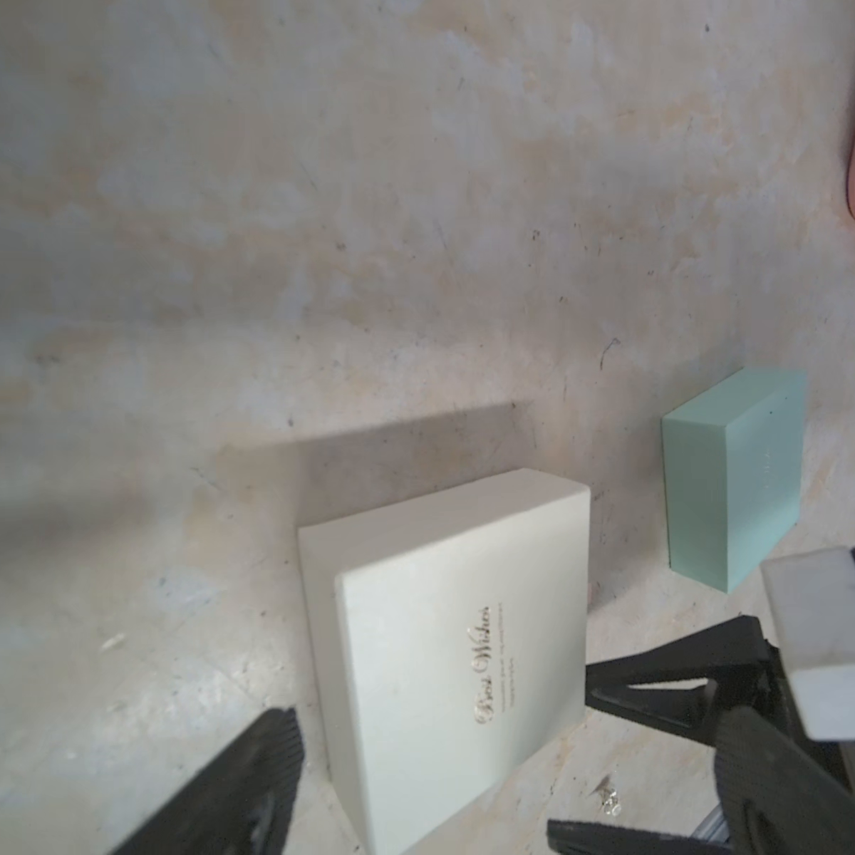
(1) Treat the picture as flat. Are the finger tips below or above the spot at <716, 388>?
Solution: Below
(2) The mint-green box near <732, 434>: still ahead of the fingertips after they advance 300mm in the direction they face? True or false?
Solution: False
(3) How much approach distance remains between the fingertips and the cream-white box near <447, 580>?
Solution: Approximately 44mm
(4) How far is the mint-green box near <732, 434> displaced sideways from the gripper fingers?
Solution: 116mm to the right
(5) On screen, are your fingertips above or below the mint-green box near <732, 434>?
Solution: Below
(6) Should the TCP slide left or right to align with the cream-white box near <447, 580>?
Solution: Left
